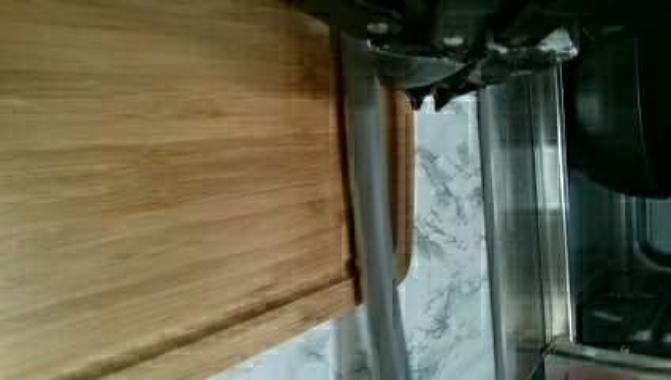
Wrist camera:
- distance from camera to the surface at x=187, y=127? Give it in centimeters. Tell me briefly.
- 17.0 cm or so.
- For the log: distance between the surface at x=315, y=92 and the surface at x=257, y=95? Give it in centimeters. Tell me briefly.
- My estimate is 3.2 cm.
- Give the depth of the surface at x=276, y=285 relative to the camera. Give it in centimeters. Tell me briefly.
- Around 19.7 cm.
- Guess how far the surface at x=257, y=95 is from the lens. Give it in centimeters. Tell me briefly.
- Depth: 19.2 cm.
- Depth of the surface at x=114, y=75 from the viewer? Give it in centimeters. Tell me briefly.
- Around 15.2 cm.
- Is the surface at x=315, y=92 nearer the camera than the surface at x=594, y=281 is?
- yep
